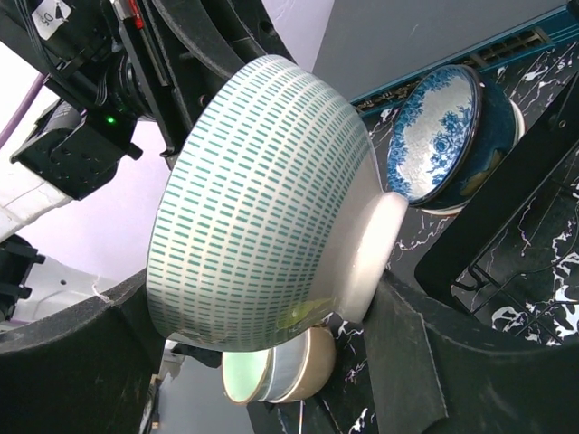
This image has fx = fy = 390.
Question: Which sits in front relative to the camera, the surface at (x=471, y=331) or the surface at (x=300, y=245)? Reply in plain English.
Answer: The surface at (x=471, y=331) is closest.

Question: At what distance from the camera does the surface at (x=413, y=26) appear? Reply in plain English.
Answer: Roughly 50.5cm from the viewpoint.

Question: closest to cam between the surface at (x=189, y=85) and the surface at (x=10, y=293)? Reply in plain English.
Answer: Closer: the surface at (x=189, y=85)

Question: Find the depth of the surface at (x=142, y=334). Reply in plain English.
Answer: 11.1cm from the camera.

Question: camera to the surface at (x=469, y=363) distance pls
Reply in plain English.
Answer: Roughly 6.1cm from the viewpoint.

